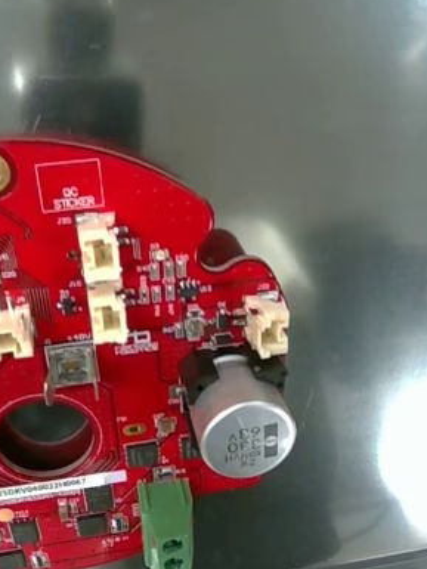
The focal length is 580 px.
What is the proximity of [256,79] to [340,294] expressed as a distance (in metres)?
0.044

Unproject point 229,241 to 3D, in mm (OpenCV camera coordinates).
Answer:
(3, -8, 106)

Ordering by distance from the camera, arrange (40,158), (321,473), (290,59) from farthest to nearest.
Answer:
1. (321,473)
2. (290,59)
3. (40,158)

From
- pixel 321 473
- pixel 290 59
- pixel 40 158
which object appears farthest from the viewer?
pixel 321 473

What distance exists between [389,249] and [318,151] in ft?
0.081

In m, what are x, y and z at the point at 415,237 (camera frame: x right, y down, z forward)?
(0.039, -0.009, 0.118)

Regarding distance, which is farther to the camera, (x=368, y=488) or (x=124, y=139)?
(x=368, y=488)

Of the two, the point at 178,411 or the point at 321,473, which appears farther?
the point at 321,473

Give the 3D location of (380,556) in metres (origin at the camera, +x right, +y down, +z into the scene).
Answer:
(0.041, 0.066, 0.141)

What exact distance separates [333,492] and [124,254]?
0.078 m

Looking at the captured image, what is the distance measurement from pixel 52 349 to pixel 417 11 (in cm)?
8.5

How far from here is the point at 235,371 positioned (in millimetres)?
97

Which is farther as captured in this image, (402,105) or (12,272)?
(402,105)

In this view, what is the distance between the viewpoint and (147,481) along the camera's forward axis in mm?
113

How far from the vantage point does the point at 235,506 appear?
5.02 inches

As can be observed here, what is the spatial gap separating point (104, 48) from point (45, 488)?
0.263 feet

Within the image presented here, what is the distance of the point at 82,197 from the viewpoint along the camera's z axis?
8.6 cm

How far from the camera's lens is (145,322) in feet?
0.319

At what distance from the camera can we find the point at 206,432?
90 millimetres

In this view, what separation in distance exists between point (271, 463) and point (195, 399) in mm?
16

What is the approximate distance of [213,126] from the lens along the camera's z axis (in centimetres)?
10.3

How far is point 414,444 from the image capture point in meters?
0.133

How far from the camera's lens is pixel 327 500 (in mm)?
132
